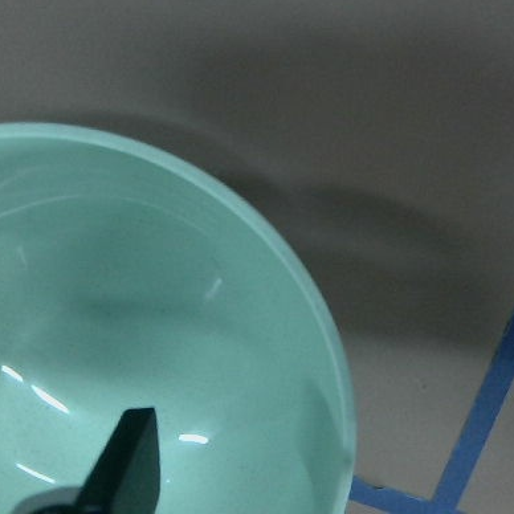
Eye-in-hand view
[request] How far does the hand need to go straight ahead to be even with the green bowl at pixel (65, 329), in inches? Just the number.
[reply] 1.6
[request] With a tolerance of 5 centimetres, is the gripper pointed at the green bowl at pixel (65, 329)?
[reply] No
